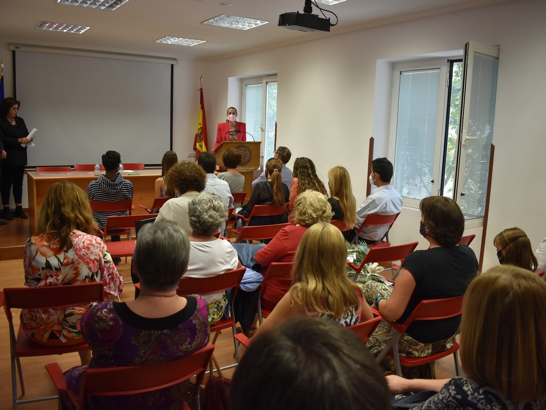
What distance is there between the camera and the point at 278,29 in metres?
7.27

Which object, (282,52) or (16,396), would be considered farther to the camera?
(282,52)

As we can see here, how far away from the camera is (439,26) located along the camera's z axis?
568 centimetres

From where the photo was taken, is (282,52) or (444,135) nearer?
(444,135)

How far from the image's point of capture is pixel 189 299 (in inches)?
72.4

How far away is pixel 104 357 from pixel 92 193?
358cm

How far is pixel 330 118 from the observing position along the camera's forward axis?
293 inches

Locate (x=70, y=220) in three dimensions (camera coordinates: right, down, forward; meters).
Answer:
(-1.09, 0.08, 2.58)

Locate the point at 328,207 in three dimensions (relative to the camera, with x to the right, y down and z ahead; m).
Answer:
(0.37, 0.02, 3.17)

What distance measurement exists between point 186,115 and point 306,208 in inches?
323

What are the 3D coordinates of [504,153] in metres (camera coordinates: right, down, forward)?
(2.45, -0.54, 5.03)

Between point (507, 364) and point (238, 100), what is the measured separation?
9.50 m

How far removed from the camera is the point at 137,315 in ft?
5.61

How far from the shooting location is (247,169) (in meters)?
7.75

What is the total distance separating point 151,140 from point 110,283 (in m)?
8.09

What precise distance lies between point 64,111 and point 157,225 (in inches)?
330

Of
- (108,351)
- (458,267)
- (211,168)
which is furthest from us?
(211,168)

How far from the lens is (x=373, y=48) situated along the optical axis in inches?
260

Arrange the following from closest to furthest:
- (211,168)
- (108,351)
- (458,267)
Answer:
(108,351) → (458,267) → (211,168)

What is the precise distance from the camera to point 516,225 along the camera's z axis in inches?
195

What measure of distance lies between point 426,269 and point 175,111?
9.03 metres

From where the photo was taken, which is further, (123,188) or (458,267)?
(123,188)

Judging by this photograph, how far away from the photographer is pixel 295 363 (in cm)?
66
